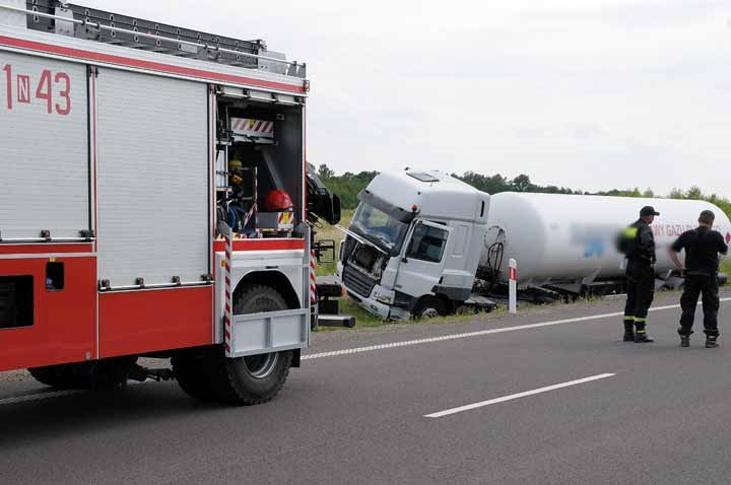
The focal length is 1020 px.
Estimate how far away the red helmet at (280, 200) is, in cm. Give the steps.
Opposite edges: (263, 201), (292, 201)
Actual size ≈ 27.8 cm
Size in pixels = 292 - 263 = 29 px
Distance from the camera = focal length · actual size / size in pixels = 1020 · 27.8 / 29 = 977.8 cm
